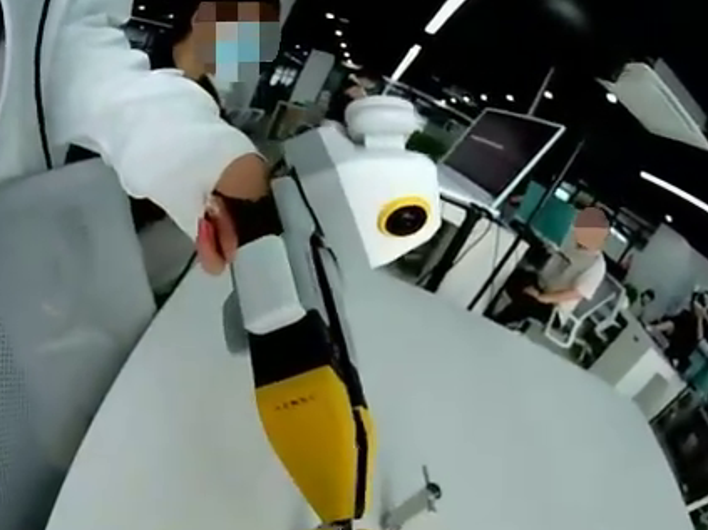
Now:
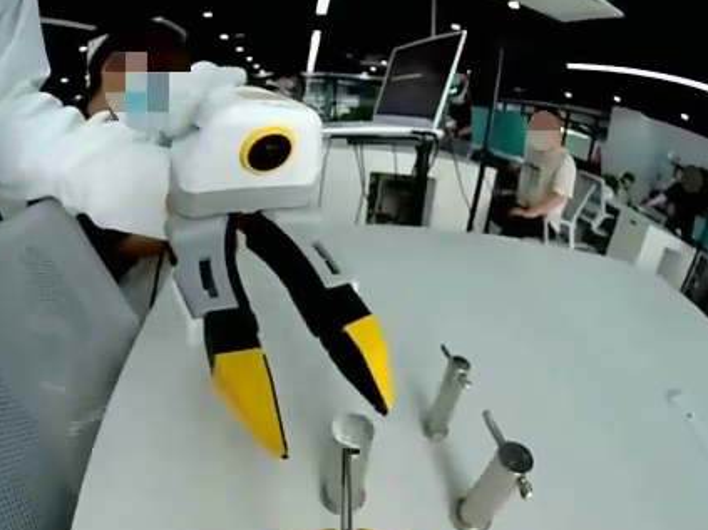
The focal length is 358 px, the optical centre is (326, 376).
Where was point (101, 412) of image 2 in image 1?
[100, 395]
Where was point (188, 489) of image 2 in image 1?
[173, 518]
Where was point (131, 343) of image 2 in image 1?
[142, 332]
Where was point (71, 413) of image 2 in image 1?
[68, 393]
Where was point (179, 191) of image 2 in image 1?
moved
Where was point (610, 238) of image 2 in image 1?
[608, 344]
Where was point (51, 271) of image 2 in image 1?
[86, 239]
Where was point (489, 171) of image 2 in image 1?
[522, 245]
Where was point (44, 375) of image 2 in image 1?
[51, 346]
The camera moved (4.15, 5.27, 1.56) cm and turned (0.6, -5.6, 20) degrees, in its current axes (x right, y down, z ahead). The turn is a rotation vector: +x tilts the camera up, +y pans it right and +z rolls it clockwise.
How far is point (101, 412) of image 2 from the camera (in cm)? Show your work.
Same point in image 1: (100, 395)
Lens distortion: too large to triangulate
Depth by eye ≈ 26.6 cm
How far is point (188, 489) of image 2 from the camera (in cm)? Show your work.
Same point in image 1: (173, 518)
Lens distortion: too large to triangulate
Depth by eye ≈ 19.6 cm
